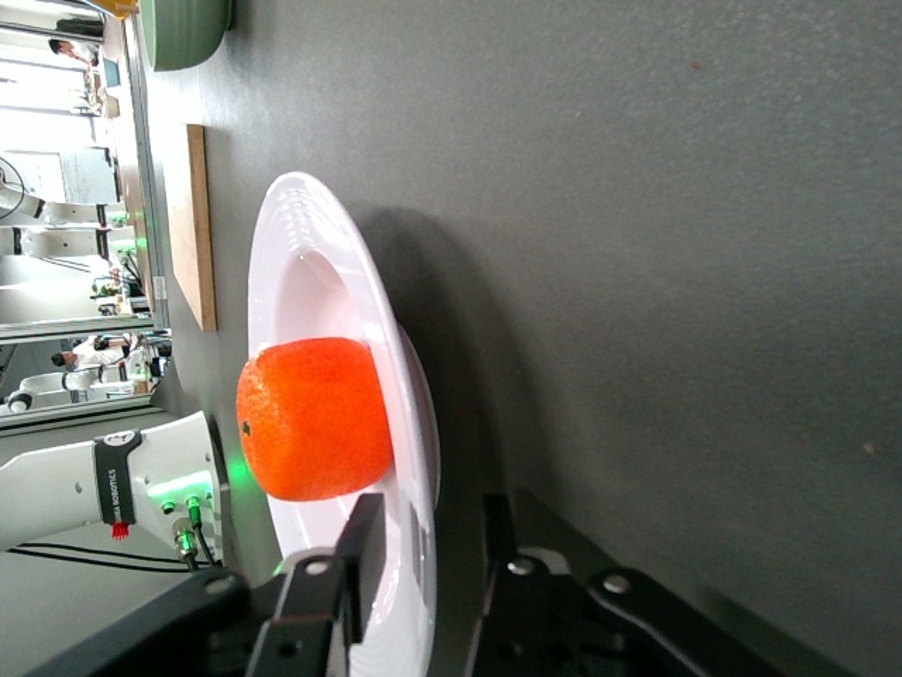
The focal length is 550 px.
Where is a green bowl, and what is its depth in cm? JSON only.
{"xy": [183, 28], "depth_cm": 38.7}
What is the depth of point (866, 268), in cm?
8.3
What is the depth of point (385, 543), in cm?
16.2
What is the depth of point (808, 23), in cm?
8.6
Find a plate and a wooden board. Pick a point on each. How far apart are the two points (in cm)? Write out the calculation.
Plate: at (314, 285), depth ≈ 25.3 cm
Wooden board: at (186, 154), depth ≈ 60.5 cm
Offset across the image ≈ 29.8 cm
Depth offset = 60.5 - 25.3 = 35.2 cm
Straight-line distance = √(offset across the image² + depth offset²) = √(29.8² + 35.2²) = 46.1 cm
